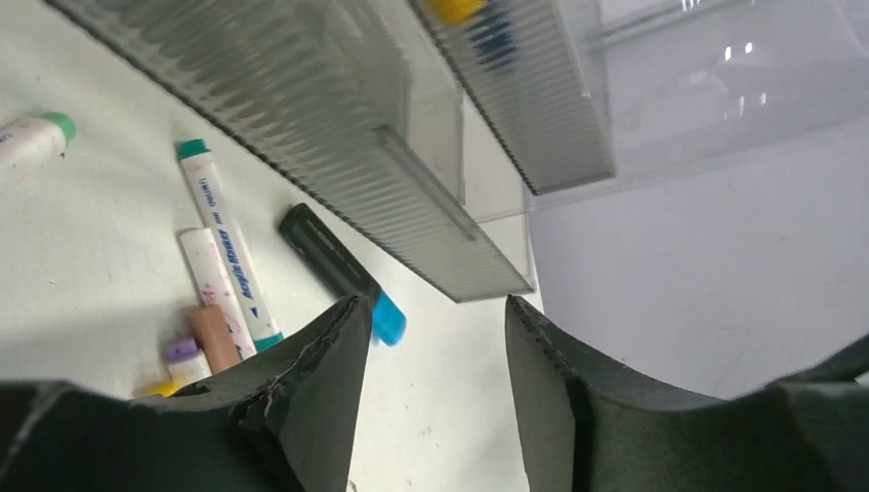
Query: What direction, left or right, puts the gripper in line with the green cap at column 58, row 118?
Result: left
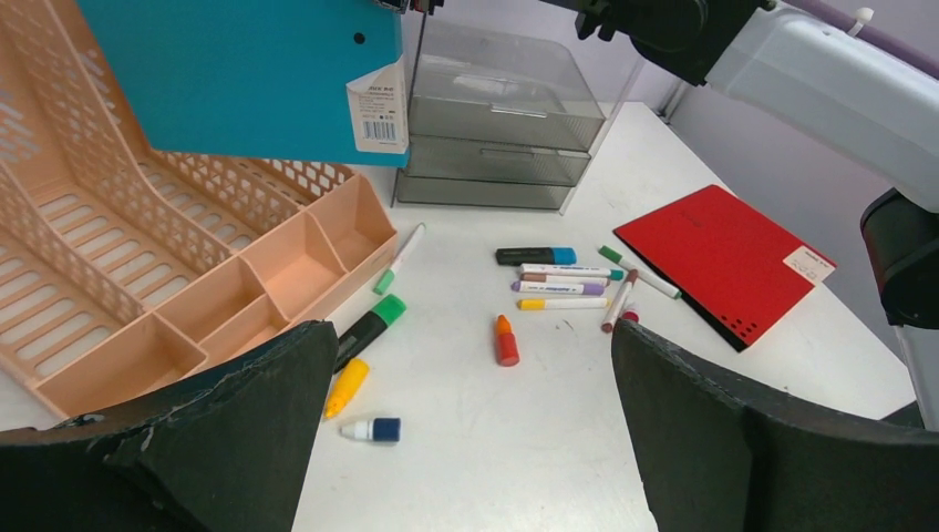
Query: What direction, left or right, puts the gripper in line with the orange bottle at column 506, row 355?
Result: right
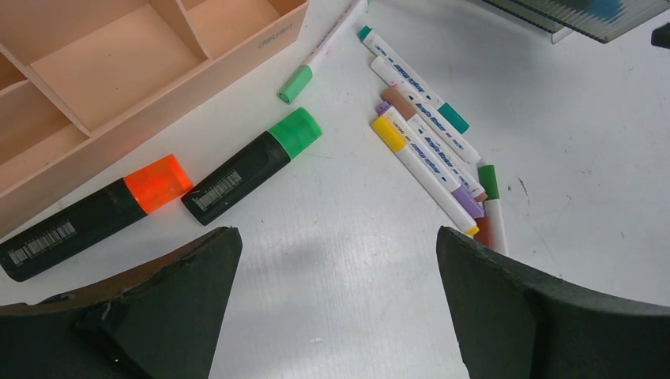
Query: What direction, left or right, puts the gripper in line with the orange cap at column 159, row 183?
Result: left
